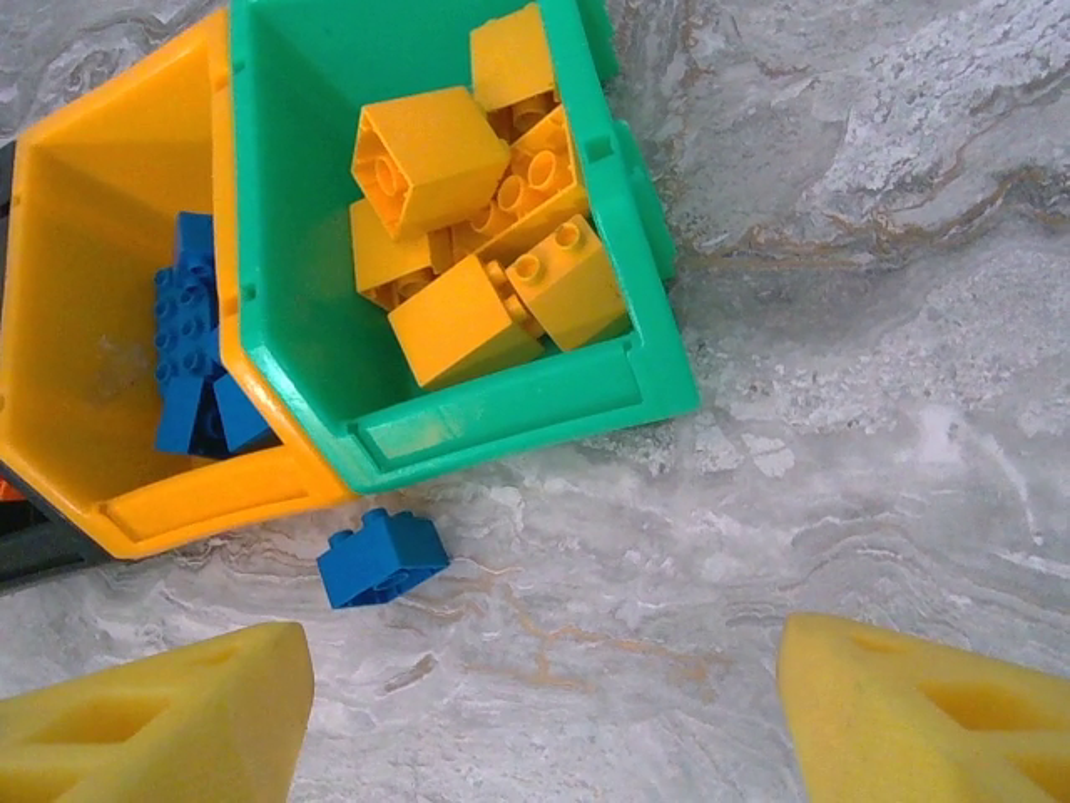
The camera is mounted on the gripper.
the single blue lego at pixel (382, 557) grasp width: 0.042 m.
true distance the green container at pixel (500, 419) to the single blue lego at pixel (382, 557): 0.064 m.
